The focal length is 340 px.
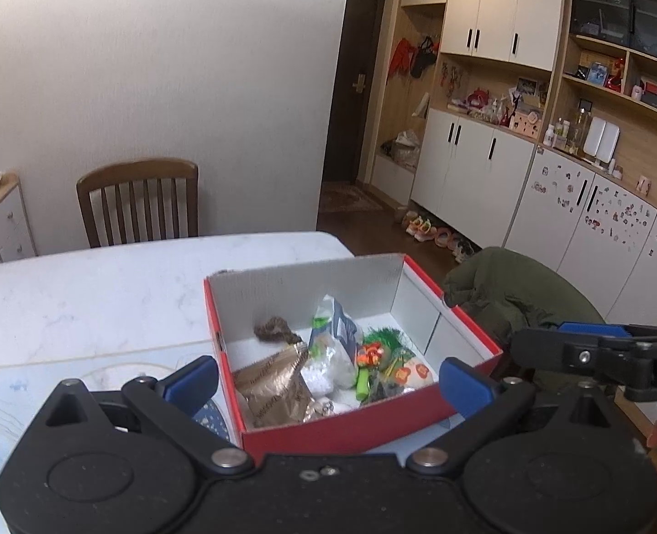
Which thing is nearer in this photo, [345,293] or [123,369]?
[123,369]

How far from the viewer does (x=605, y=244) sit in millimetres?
1192

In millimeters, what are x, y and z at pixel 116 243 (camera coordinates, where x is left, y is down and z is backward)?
(751, -91, -1031)

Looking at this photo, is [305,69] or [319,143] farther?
[319,143]

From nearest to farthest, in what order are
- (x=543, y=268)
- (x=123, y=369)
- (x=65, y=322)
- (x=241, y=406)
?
1. (x=241, y=406)
2. (x=123, y=369)
3. (x=65, y=322)
4. (x=543, y=268)

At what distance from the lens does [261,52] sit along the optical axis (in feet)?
3.153

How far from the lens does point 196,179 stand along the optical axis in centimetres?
100.3

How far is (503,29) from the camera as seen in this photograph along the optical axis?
1424 mm

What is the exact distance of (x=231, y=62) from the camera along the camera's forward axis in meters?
0.943

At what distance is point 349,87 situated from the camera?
2.647 meters

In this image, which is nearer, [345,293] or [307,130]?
[345,293]

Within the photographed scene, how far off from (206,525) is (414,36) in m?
3.081

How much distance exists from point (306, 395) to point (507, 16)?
7.176 ft

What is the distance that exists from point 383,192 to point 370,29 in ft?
4.831

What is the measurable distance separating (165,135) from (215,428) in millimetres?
1006

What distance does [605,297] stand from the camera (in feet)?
3.979

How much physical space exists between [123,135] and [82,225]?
1.182 ft

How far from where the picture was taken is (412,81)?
2422mm

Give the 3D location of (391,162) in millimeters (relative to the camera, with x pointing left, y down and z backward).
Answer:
(-509, -849, -2622)

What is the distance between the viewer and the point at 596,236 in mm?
1236

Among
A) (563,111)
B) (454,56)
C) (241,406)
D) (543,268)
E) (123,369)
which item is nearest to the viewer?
(241,406)

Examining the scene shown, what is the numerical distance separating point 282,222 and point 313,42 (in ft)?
2.350

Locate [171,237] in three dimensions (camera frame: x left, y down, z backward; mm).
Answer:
(556, -109, -1115)
